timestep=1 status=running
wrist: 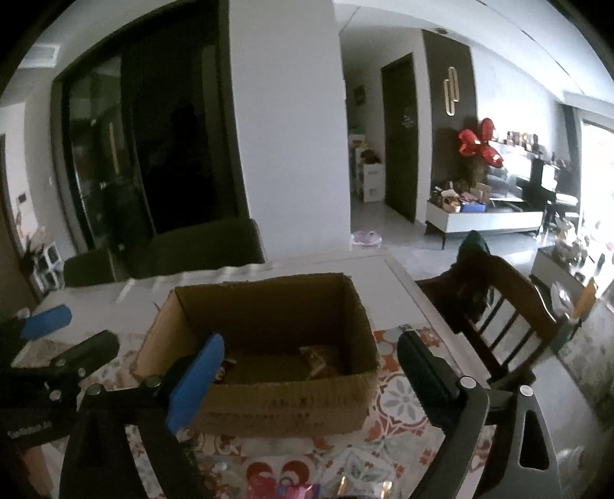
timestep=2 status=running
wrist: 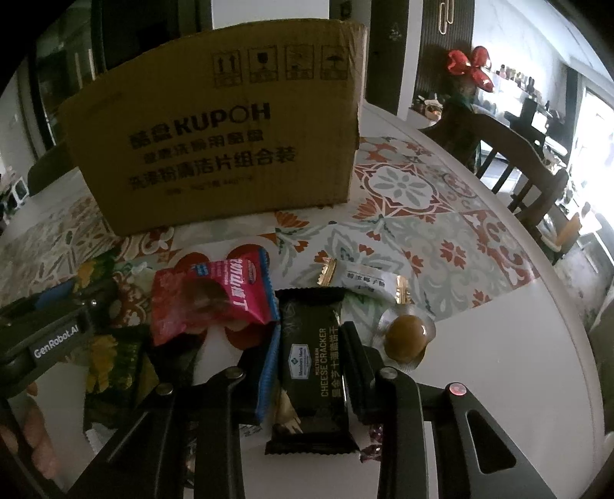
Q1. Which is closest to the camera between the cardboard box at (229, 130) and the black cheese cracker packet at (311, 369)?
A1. The black cheese cracker packet.

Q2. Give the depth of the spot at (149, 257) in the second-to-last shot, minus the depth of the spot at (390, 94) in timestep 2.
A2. -155.3 centimetres.

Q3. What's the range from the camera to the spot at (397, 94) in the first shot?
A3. About 228.1 centimetres.

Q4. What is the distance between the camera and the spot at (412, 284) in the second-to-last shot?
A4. About 49.6 centimetres.

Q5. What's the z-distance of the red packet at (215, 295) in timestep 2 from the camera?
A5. About 12.5 centimetres.

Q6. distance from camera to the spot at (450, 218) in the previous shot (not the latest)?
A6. About 188.9 centimetres.

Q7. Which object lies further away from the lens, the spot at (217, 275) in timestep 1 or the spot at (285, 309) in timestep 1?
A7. The spot at (217, 275) in timestep 1.

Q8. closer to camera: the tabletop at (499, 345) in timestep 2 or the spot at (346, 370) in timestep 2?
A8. The spot at (346, 370) in timestep 2.

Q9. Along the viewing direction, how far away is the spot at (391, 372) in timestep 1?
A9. About 31.7 centimetres.

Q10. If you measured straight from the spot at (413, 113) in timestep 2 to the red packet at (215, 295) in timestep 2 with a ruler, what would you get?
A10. About 248.0 centimetres.

